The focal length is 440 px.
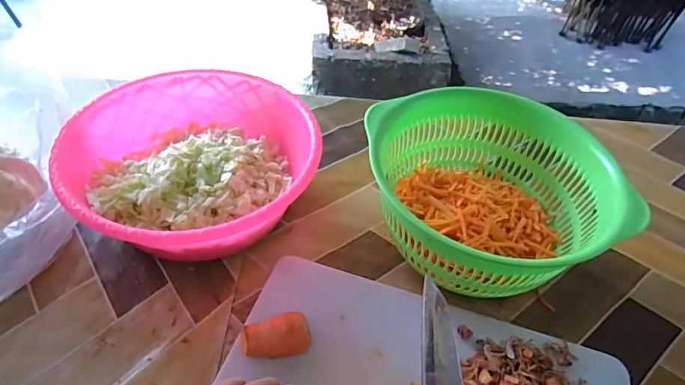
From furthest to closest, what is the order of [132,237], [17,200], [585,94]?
[585,94]
[17,200]
[132,237]

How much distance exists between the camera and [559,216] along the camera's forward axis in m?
0.451

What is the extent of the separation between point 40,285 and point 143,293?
0.093m

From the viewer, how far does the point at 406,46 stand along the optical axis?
2167mm

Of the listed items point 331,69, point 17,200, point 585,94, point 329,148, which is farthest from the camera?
point 585,94

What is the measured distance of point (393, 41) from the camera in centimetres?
220.4

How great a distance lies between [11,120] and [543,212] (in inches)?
21.81

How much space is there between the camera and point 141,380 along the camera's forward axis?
0.359 m

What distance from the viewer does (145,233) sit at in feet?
1.154

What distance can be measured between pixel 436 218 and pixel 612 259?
0.220 metres

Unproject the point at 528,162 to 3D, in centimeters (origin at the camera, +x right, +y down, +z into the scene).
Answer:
(20.3, -3.3, 48.3)

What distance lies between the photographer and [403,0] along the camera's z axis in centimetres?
266.1

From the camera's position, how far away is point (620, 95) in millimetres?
2337

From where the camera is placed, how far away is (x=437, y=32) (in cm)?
229.7

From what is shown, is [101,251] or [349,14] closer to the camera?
[101,251]

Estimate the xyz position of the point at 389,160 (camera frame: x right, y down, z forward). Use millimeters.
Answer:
(50, -34, 467)

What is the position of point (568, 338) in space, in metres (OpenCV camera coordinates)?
(0.211, 0.137, 0.411)

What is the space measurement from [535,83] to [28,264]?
2448 mm

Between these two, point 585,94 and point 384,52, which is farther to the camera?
point 585,94

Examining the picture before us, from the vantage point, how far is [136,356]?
14.63 inches

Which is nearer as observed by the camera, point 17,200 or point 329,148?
point 17,200

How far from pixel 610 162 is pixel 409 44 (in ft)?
6.258

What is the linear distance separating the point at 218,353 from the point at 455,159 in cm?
32.3
